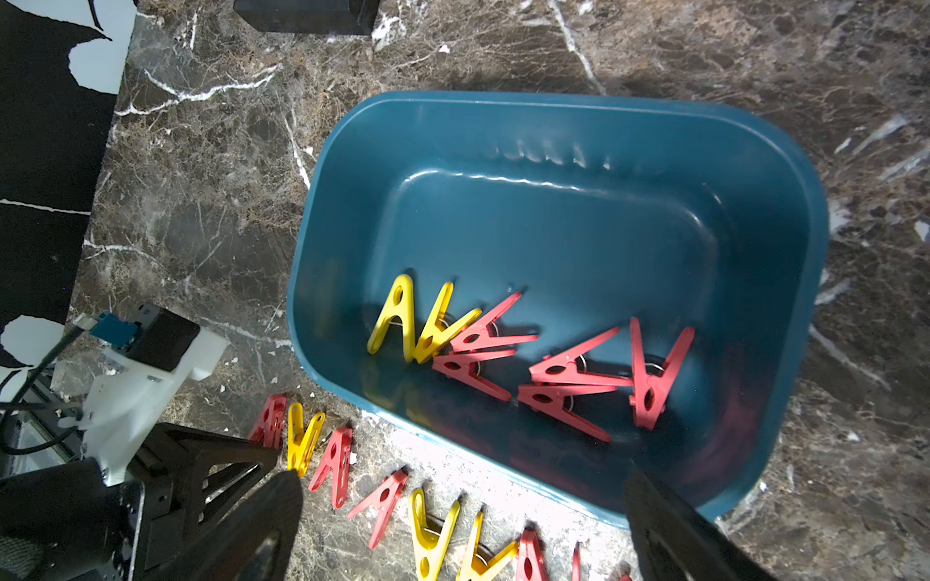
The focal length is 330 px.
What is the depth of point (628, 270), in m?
0.194
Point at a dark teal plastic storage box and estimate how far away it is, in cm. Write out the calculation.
Location: (554, 131)
Endpoints: (301, 223), (805, 350)
Apparent size = sqrt((805 - 301)^2 + (350 - 223)^2) = 520 px
True size: about 24.4 cm
Distance = focal length * true size / apparent size = 330 * 24.4 / 520 = 15.5 cm
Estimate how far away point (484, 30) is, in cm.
23.9
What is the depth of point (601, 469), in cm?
16.2
